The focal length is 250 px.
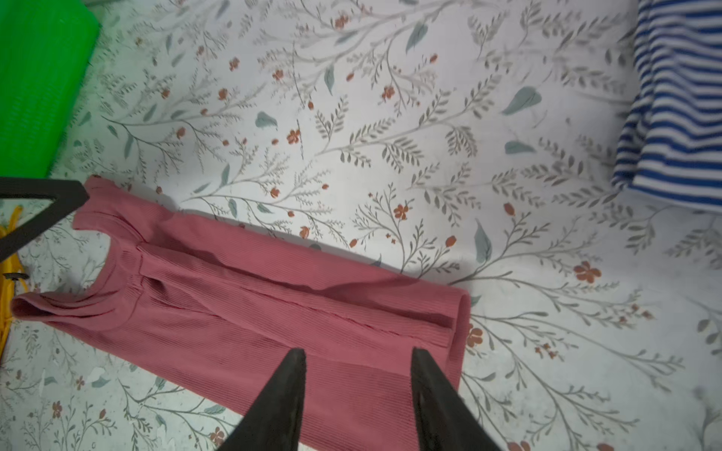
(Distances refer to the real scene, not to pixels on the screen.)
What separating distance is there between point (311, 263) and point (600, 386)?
223mm

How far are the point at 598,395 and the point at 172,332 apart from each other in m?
0.369

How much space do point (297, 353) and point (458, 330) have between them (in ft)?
0.458

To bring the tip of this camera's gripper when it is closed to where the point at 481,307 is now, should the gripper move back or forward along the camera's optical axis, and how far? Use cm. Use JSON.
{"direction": "forward", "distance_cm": 10.0}

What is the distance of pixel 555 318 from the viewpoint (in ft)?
0.588

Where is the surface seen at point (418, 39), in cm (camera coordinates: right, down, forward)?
(5.9, -16.8, 25.0)

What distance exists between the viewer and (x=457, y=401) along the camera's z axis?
0.222 ft

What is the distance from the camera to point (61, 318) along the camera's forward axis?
305mm

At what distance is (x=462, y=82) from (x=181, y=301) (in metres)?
0.345

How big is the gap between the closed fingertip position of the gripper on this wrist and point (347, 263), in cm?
12.9

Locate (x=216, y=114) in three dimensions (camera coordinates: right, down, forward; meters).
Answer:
(-0.178, -0.123, 0.315)

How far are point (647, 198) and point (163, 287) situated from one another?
0.434m

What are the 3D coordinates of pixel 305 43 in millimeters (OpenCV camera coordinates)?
(-62, -192, 292)

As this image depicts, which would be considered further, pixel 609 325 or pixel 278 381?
pixel 609 325

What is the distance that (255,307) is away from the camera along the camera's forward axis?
233 millimetres

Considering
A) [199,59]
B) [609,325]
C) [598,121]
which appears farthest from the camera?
[199,59]

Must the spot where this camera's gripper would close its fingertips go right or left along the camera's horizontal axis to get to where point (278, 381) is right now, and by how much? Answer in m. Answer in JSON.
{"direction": "left", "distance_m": 0.023}

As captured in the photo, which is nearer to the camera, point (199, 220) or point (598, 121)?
point (598, 121)

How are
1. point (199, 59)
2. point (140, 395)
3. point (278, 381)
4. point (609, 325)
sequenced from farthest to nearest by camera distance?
1. point (199, 59)
2. point (140, 395)
3. point (609, 325)
4. point (278, 381)

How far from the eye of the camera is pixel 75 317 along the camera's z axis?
0.989 feet

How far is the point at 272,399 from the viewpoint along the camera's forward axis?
0.068 meters

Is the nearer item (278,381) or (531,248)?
(278,381)

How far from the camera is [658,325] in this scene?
0.163 meters

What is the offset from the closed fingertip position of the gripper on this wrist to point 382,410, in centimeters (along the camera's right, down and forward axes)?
(2.0, 9.2, 10.6)

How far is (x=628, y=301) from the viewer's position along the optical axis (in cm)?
16.9

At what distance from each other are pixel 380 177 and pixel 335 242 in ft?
0.234

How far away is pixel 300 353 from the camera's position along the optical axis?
0.090 meters
